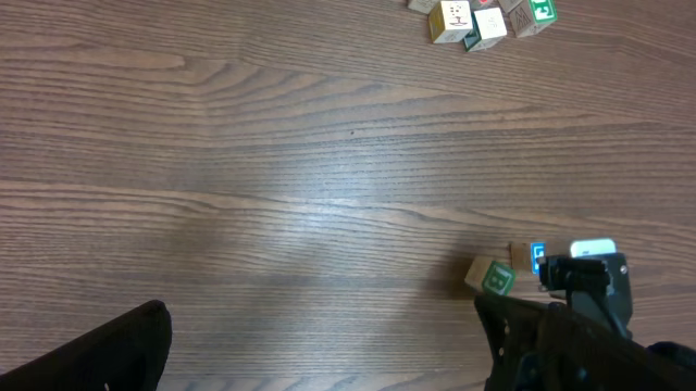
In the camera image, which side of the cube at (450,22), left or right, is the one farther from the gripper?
right
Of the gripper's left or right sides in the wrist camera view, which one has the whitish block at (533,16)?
right
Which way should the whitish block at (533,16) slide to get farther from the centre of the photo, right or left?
right
